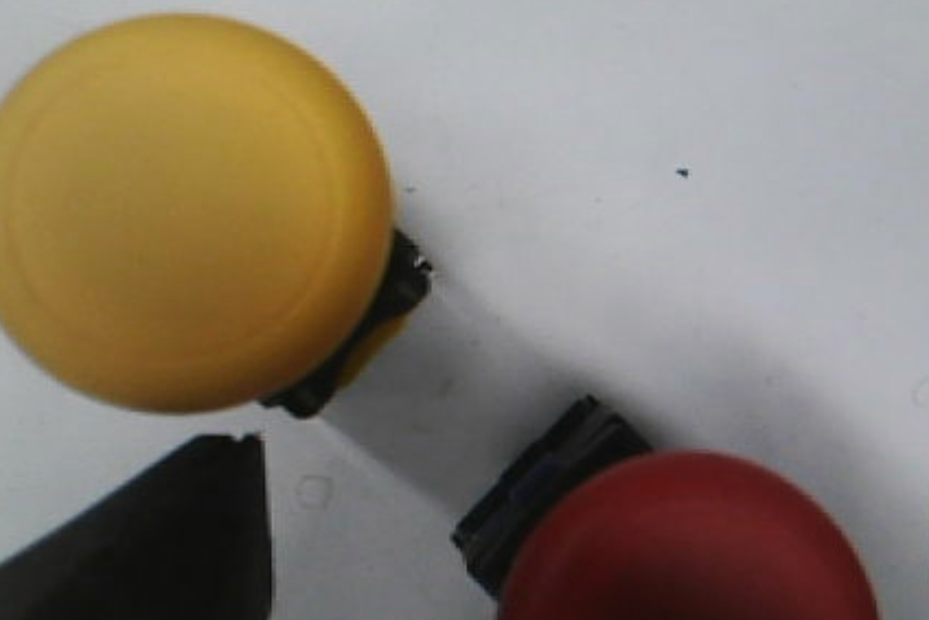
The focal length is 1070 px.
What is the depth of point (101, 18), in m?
0.178
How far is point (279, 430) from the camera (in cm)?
17.4
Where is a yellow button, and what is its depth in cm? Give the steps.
Location: (178, 193)
Edges: (179, 16), (179, 410)
Span in the image = 410 - 16 = 394 px
Physical span ~ 3.8 cm
Distance = focal length * physical span / span in the image = 1070 * 3.8 / 394 = 10.3 cm
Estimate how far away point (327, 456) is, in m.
0.174
